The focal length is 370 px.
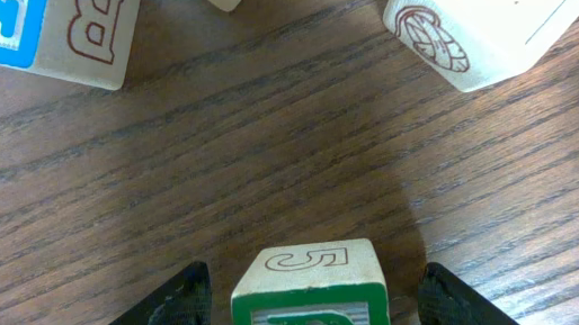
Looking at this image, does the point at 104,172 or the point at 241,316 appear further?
the point at 104,172

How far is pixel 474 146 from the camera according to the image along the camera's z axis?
3.64 inches

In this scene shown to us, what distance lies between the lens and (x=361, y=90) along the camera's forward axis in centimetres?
9.5

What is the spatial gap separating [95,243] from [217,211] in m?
0.037

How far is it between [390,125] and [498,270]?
0.157ft

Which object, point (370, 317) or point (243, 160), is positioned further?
point (243, 160)

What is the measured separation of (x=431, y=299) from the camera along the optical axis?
7.8 cm

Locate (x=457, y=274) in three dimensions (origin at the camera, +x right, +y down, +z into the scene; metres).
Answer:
(0.045, 0.030, 0.095)

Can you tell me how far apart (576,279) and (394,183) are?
5.4cm

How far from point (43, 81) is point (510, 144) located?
0.129 m

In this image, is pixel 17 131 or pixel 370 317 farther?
pixel 17 131

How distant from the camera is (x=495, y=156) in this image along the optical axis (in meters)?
0.092

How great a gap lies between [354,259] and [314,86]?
0.148 feet

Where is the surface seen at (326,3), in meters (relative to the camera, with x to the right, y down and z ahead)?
(0.010, -0.042, 0.095)

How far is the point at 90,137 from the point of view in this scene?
10.5 cm

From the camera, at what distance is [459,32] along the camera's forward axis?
0.219 feet

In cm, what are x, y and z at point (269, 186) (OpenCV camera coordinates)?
(-0.5, 0.6, 10.0)

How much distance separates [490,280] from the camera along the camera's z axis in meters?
0.094

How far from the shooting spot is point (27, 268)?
0.359 ft

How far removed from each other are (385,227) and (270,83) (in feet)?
0.161

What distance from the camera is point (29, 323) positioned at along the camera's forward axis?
0.110 metres
